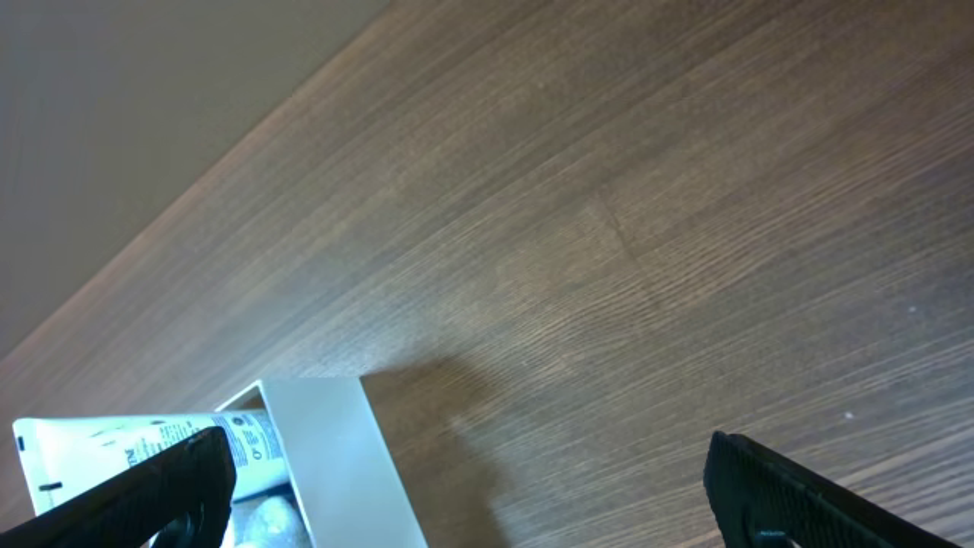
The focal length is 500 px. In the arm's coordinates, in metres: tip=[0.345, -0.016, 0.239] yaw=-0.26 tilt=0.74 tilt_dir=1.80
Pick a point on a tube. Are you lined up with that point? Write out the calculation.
Tube: at (124, 446)
Where the gripper would land if lowered straight down: (636, 401)
Offset right in the image ≈ -0.236 m
Offset up in the image ≈ -0.022 m
Image right, in the arm's axes = (cos(yaw), sin(yaw)) = (cos(-0.26), sin(-0.26)) = (0.966, -0.257)
Image up, in the arm's axes = (-sin(yaw), cos(yaw)) = (0.257, 0.966)
Move = offset right * image right + offset up * image up = -0.236 * (0.966, -0.257) + (-0.022) * (0.257, 0.966) = (-0.234, 0.039) m
Goal = tip + move = (0.345, -0.016) + (-0.234, 0.039) = (0.111, 0.023) m
Length of the move = sqrt((-0.234)^2 + 0.039^2) = 0.237 m
Lined up (within 0.02 m)? 0.237 >= 0.02, so no
